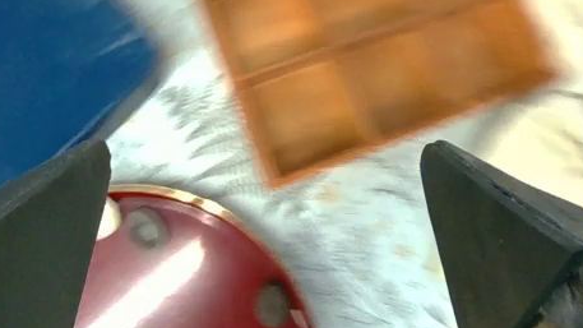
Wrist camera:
Laterally, the glossy red plate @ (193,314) lies away from the gripper tips by 2.3 inches left.
The approach-axis offset between the TCP and the glossy red plate is 2.2 inches.
